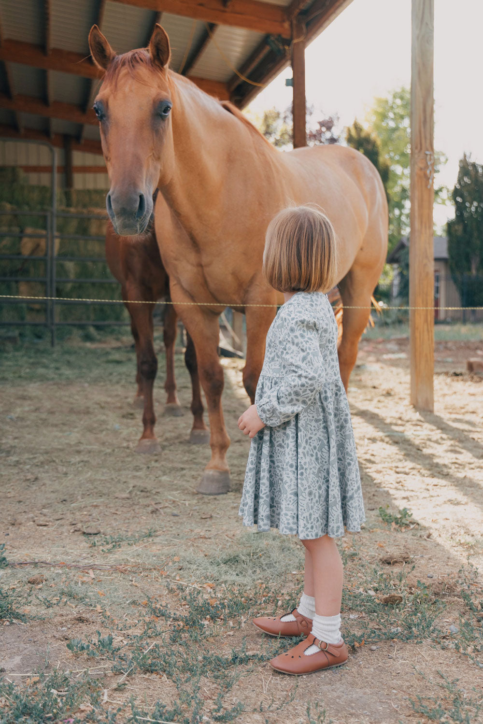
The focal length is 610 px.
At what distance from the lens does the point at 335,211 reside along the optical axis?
3867mm

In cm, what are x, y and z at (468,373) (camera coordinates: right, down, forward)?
(268, 14, 724)

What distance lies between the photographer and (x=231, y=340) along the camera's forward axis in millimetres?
10148

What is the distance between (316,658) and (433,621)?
46cm

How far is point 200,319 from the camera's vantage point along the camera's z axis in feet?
10.8

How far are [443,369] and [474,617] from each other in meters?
6.24

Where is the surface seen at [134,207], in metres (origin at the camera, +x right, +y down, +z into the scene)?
(-0.42, -0.60, 2.38)

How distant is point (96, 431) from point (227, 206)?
230 centimetres

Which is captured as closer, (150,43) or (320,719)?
(320,719)

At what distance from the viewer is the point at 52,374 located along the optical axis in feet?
23.7

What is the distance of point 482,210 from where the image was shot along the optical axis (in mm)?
22547

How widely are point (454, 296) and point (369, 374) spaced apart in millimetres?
21446

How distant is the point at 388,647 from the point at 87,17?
8.35 meters

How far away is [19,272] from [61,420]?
7069 mm

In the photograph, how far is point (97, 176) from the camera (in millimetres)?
15938

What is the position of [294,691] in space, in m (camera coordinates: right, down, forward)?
(0.13, 0.82, 1.53)

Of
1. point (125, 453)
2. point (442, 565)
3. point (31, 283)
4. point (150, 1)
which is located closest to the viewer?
point (442, 565)

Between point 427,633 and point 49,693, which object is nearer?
point 49,693

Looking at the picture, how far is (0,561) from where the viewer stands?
7.39 ft

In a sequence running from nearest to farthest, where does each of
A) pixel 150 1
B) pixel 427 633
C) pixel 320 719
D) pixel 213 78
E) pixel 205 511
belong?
pixel 320 719 → pixel 427 633 → pixel 205 511 → pixel 150 1 → pixel 213 78

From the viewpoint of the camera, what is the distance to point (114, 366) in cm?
790

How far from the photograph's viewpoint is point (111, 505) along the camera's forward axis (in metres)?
3.03

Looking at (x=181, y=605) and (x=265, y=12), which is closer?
(x=181, y=605)
